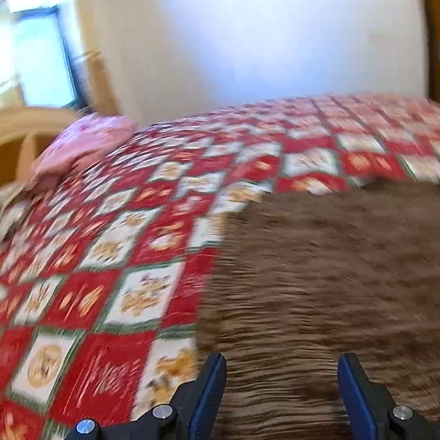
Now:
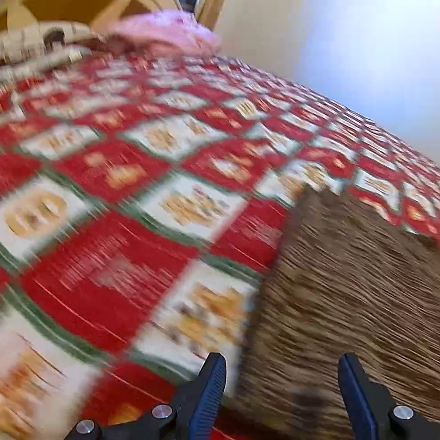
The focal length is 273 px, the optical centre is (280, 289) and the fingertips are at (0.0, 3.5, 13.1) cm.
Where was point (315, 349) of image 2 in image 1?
[254, 368]
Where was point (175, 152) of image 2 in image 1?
[120, 254]
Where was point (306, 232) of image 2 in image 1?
[222, 265]
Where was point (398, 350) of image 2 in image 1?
[347, 326]
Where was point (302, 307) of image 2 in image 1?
[230, 337]
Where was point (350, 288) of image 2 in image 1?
[273, 294]
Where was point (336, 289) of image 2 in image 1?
[257, 304]
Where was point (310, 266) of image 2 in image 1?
[226, 297]
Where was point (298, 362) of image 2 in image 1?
[243, 387]
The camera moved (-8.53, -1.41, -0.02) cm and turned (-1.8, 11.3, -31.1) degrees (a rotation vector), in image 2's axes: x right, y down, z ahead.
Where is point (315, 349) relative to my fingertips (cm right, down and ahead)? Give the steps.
In image 1: (254, 368)
Lens distortion: small
Corrected for the turn = (254, 368) rotated by (1.8, -11.3, 31.1) degrees = (164, 323)
Disparity in x = 164 - 315 = -151 px
Pixels from centre = 164 - 280 = -116 px
Depth = (focal length * move right - pixels from centre * move ahead) / disparity = (273 * (-8.53) - (-116) * (-0.02)) / (-151) = (-2328.69 - 2.32) / (-151) = -2331.01 / (-151) = 15.4 cm
Right of the camera = (x - centre x) * depth / focal length = (315 - 280) * 15.4 / 273 = 2.0 cm
Down from the camera = (y - centre y) * depth / focal length = (349 - 289) * 15.4 / 273 = 3.4 cm
Offset = (right, down, depth) - fingertips = (2.0, 3.4, 15.4) - (0.0, 3.5, 13.1) = (2.0, -0.1, 2.3) cm
Would the fingertips close on that exact spot? no
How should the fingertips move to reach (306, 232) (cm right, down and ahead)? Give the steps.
In image 1: (222, 265)
Lens distortion: small
Corrected for the turn = (222, 265) rotated by (1.8, -11.3, 31.1) degrees = (190, 212)
Disparity in x = 190 - 306 = -116 px
Pixels from centre = 190 - 280 = -90 px
Depth = (focal length * move right - pixels from centre * move ahead) / disparity = (273 * (-8.53) - (-90) * (-0.02)) / (-116) = (-2328.69 - 1.8) / (-116) = -2330.49 / (-116) = 20.1 cm
Right of the camera = (x - centre x) * depth / focal length = (306 - 280) * 20.1 / 273 = 1.9 cm
Down from the camera = (y - centre y) * depth / focal length = (232 - 289) * 20.1 / 273 = -4.2 cm
Offset = (right, down, depth) - fingertips = (1.9, -4.2, 20.1) - (0.0, 3.5, 13.1) = (1.9, -7.7, 7.0) cm
Would the fingertips close on that exact spot? no
